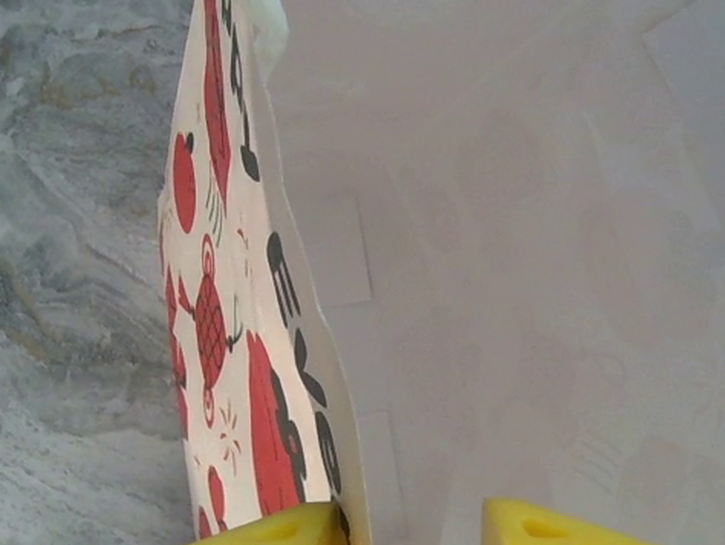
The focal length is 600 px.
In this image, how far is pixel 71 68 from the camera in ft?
1.082

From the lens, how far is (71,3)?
0.337 m

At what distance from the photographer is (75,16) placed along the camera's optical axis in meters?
0.336

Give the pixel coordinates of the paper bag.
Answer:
[247, 352]

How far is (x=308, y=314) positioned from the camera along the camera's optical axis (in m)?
0.089

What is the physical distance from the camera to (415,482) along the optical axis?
327 mm

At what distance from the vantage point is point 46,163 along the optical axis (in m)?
0.316

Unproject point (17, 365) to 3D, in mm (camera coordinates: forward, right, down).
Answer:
(292, -164, 44)

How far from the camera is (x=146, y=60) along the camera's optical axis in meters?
0.344

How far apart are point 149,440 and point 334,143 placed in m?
0.177

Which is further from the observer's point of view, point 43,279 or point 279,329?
point 43,279

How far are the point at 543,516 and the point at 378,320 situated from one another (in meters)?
0.258

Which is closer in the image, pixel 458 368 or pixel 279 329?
pixel 279 329

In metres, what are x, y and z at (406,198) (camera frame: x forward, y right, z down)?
(0.337, 0.025, -0.041)

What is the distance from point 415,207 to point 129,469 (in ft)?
0.659

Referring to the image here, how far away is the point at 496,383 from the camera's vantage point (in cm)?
31.5

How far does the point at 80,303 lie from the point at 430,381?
0.611ft

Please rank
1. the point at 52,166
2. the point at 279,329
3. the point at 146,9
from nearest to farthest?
the point at 279,329 < the point at 52,166 < the point at 146,9
